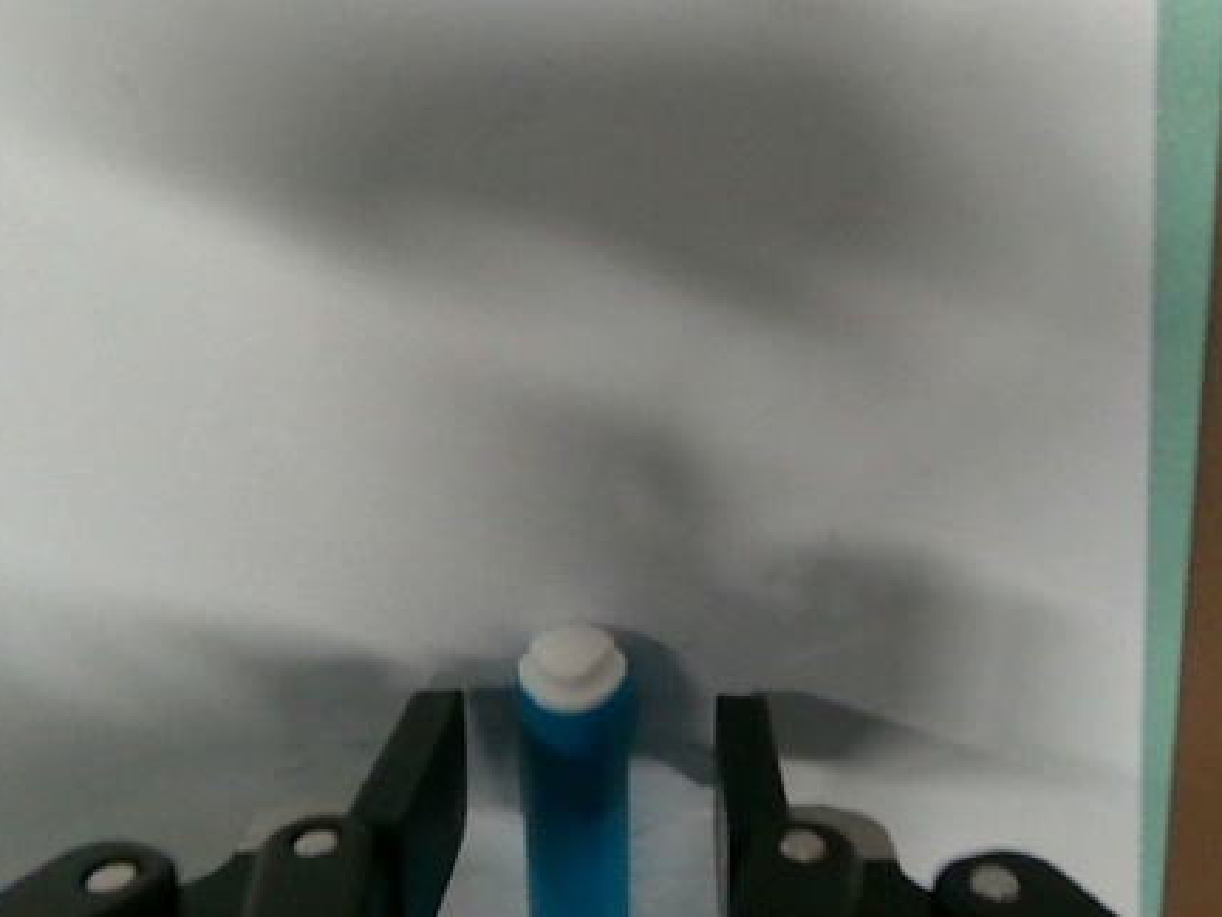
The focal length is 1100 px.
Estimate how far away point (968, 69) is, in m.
0.131
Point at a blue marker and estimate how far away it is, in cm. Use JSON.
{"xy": [575, 844], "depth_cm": 15.6}
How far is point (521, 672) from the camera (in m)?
0.155
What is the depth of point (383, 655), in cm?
16.1
